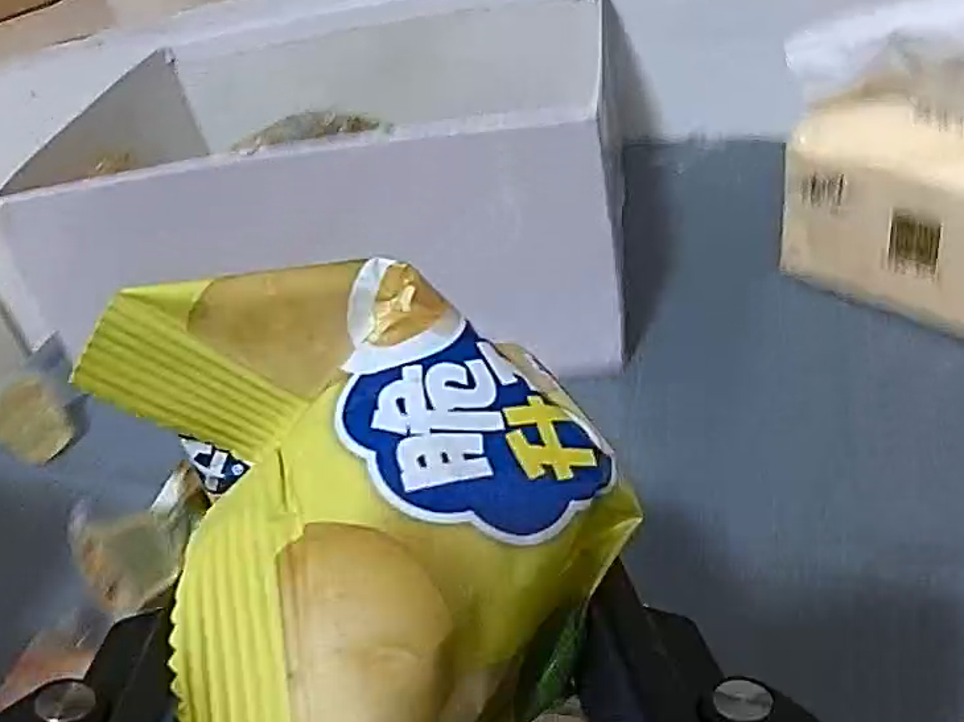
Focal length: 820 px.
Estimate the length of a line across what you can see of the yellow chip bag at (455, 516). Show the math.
Actual size ≈ 5.8 cm
Edge pixels: (175, 599), (615, 469)
Size in the image = √((615 − 175)² + (599 − 469)²) = 459 px
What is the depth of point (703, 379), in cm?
32.1
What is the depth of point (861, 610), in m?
0.222
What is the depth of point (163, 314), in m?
0.118
